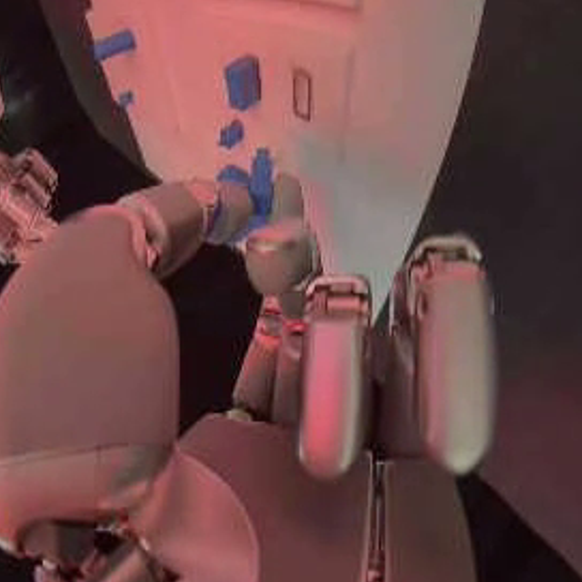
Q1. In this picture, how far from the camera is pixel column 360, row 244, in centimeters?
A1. Estimated at 20.3 cm.

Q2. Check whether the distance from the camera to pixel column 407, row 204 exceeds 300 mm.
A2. No.

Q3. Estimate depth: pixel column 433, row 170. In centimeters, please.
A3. Somewhere near 13.3 cm.

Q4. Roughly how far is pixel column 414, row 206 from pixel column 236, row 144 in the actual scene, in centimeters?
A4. Approximately 13.6 cm.

